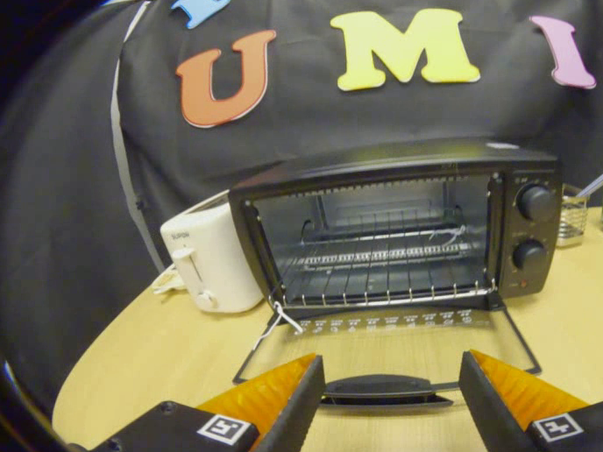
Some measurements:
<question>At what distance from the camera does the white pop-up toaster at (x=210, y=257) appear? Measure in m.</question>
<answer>0.348m</answer>
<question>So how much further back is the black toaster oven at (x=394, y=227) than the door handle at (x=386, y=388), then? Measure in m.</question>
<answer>0.261m</answer>
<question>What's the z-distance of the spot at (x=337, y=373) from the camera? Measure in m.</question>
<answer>0.239m</answer>
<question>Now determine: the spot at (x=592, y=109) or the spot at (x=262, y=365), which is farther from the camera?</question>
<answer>the spot at (x=592, y=109)</answer>
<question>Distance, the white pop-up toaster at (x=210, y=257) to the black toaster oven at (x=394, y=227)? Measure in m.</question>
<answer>0.275m</answer>
